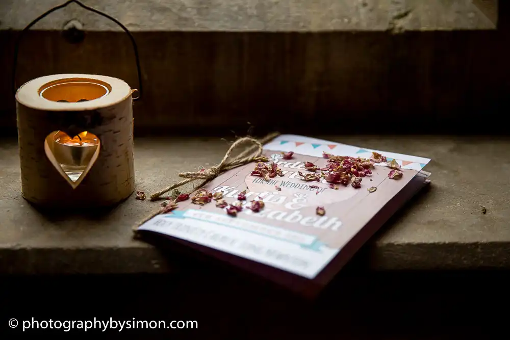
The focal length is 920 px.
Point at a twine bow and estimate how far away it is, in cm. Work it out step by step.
Position in the image: (224, 163)
Edges: (150, 199), (279, 133)
Size in pixels = √((279 − 150)² + (199 − 133)²) = 145 px
Physical size ≈ 12.1 cm
Distance = focal length × physical size / size in pixels = 920 × 12.1 / 145 = 76.8 cm
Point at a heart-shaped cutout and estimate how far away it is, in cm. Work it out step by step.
Position in the image: (72, 154)
Edges: (45, 138), (92, 166)
Size in pixels = √((92 − 45)² + (166 − 138)²) = 55 px
Physical size ≈ 4.3 cm
Distance = focal length × physical size / size in pixels = 920 × 4.3 / 55 = 71.9 cm
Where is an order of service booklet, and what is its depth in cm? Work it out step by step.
Position in the image: (296, 208)
Edges: (141, 230), (429, 175)
Size in pixels = √((429 − 141)² + (230 − 175)²) = 293 px
Physical size ≈ 22.1 cm
Distance = focal length × physical size / size in pixels = 920 × 22.1 / 293 = 69.4 cm
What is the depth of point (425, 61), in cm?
86.1
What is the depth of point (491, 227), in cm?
69.9
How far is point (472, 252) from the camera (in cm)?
68.0
